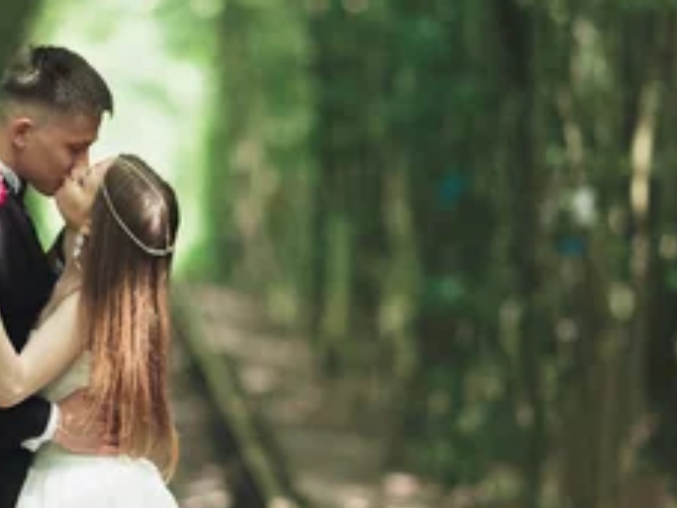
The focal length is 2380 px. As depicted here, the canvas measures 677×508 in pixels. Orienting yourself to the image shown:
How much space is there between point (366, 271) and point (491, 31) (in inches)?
298

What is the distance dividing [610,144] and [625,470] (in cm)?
193

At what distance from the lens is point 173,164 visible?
65.4m

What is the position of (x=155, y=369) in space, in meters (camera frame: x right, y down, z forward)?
(-0.46, 0.29, 5.92)

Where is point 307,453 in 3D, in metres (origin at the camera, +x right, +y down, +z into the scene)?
(-0.26, 1.69, 20.19)

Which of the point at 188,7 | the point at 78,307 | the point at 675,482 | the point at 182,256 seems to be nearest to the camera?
the point at 78,307

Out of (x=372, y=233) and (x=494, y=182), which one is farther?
(x=372, y=233)

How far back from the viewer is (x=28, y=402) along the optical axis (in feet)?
19.1

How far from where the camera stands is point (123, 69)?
174 ft

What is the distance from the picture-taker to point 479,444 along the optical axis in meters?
18.4

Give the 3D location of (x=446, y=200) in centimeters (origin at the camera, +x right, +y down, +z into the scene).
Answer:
(82, -40, 1803)

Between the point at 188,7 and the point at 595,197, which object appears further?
the point at 188,7

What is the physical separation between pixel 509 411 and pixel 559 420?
306cm

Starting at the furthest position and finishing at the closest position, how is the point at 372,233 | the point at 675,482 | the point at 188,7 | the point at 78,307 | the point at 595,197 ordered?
1. the point at 188,7
2. the point at 372,233
3. the point at 675,482
4. the point at 595,197
5. the point at 78,307

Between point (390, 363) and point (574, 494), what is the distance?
31.6 ft

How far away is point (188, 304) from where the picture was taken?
125ft

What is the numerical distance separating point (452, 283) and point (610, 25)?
14.9 feet

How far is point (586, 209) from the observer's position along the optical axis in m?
13.7

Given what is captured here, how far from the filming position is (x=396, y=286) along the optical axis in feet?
75.1

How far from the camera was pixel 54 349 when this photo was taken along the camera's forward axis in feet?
18.9

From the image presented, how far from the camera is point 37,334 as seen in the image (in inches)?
227

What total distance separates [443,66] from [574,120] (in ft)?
17.8
